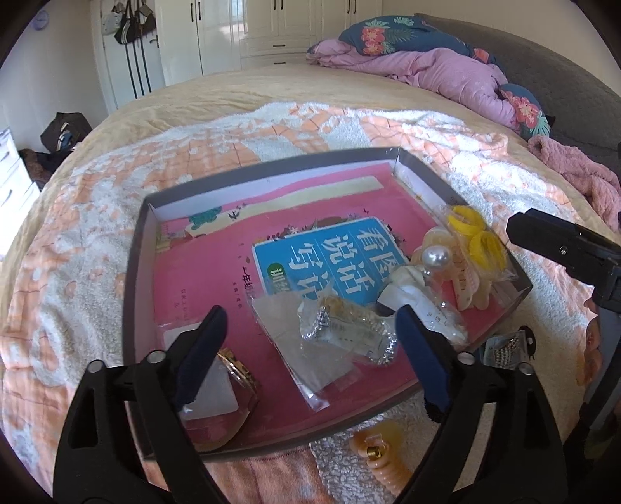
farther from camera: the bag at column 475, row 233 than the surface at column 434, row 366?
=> Yes
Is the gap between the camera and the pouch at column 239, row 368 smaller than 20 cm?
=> Yes
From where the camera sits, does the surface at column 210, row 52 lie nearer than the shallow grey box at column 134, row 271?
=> No
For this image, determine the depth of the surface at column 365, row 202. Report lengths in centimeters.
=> It's roughly 24.5 cm from the lens.
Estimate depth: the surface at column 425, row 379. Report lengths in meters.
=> It's roughly 0.071 m from the lens.
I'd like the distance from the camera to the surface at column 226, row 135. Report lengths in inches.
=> The depth is 14.2 in.
